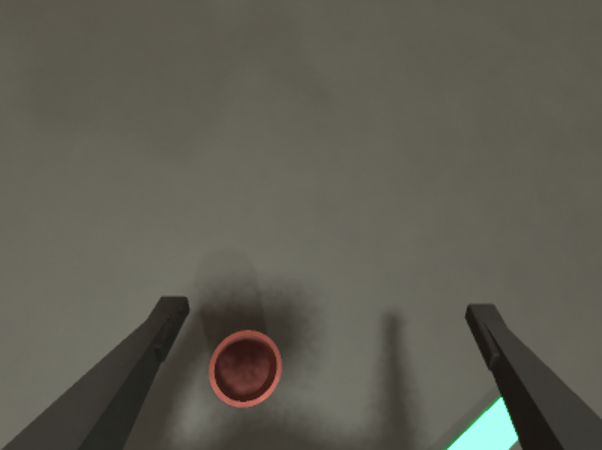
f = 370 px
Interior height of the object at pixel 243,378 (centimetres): 2.7 centimeters
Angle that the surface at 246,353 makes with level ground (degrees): 0 degrees
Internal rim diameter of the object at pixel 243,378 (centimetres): 3.0 centimeters
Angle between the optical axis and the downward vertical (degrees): 23 degrees
